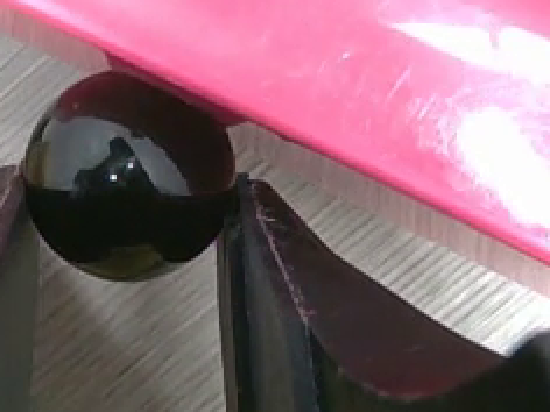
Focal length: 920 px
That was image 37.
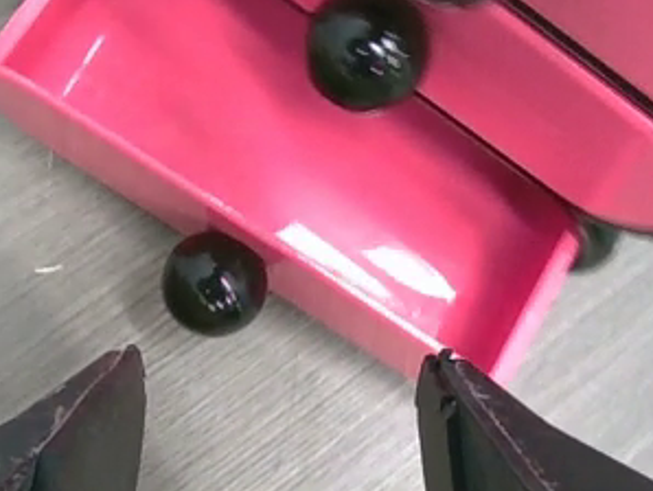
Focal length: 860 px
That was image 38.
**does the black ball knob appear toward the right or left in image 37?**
Left

